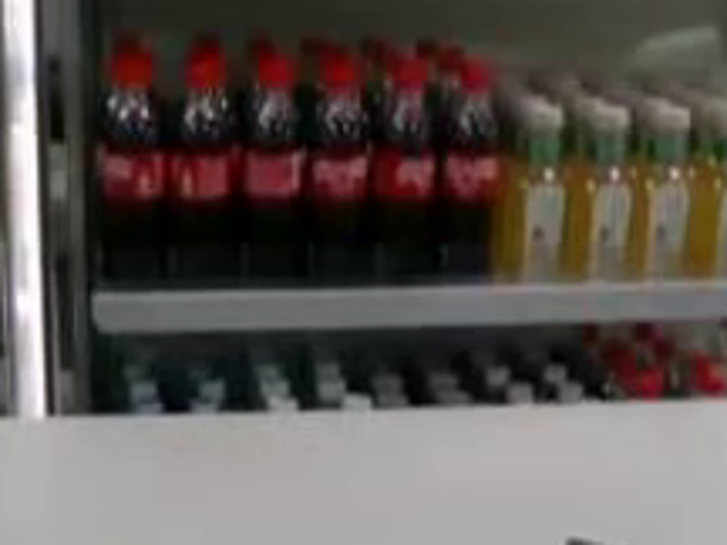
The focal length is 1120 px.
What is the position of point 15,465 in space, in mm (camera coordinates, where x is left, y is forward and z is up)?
(178, 558, -99)

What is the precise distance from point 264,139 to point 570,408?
0.576 metres

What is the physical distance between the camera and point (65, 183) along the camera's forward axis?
1.059m

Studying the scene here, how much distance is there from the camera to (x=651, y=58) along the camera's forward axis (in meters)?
1.576

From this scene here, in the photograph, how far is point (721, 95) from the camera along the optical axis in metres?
1.355

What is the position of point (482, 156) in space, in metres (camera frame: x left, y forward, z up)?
(-0.125, 1.197, 0.121)

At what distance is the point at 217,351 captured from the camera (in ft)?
4.646

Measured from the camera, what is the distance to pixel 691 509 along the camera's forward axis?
549 millimetres

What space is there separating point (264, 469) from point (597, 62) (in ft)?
3.687

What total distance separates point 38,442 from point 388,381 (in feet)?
2.580

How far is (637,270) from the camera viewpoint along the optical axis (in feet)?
4.128

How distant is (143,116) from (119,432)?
583mm

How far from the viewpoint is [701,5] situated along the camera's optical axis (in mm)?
1573

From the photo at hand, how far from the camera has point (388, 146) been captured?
1.182m

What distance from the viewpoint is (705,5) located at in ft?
5.164

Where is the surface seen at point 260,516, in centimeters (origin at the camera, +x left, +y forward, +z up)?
(4.9, 52.0, -11.5)

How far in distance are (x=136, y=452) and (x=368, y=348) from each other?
874mm

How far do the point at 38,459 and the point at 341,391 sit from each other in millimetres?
713
